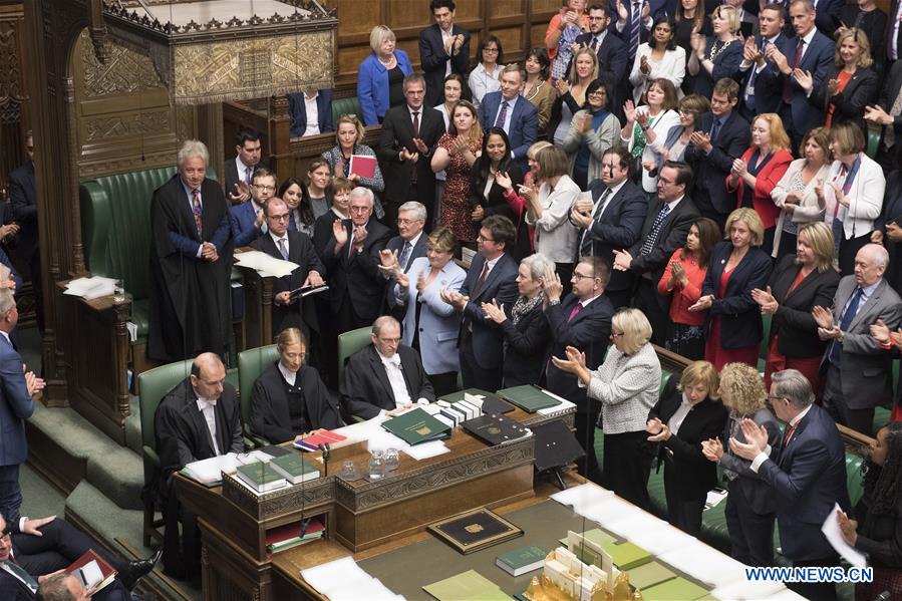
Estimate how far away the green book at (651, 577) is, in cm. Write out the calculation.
Edges: (630, 583), (669, 569)
Physical span ≈ 15.9 cm
Span in the image = sqrt((669 - 630)^2 + (583 - 569)^2) = 41 px
Focal length ≈ 1420 px
Distance from the camera = focal length * physical span / span in the image = 1420 * 15.9 / 41 = 550.7 cm
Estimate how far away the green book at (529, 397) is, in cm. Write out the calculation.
Edges: (497, 393), (560, 402)
Physical span ≈ 29.6 cm
Span in the image = sqrt((560 - 497)^2 + (402 - 393)^2) = 64 px
Distance from the camera = focal length * physical span / span in the image = 1420 * 29.6 / 64 = 656.8 cm
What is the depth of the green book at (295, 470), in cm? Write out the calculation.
Edges: (270, 461), (320, 475)
Physical span ≈ 20.8 cm
Span in the image = sqrt((320 - 270)^2 + (475 - 461)^2) = 52 px
Distance from the camera = focal length * physical span / span in the image = 1420 * 20.8 / 52 = 568.0 cm
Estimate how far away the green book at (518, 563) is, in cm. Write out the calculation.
Edges: (498, 567), (547, 550)
Physical span ≈ 20.2 cm
Span in the image = sqrt((547 - 498)^2 + (567 - 550)^2) = 52 px
Distance from the camera = focal length * physical span / span in the image = 1420 * 20.2 / 52 = 551.6 cm
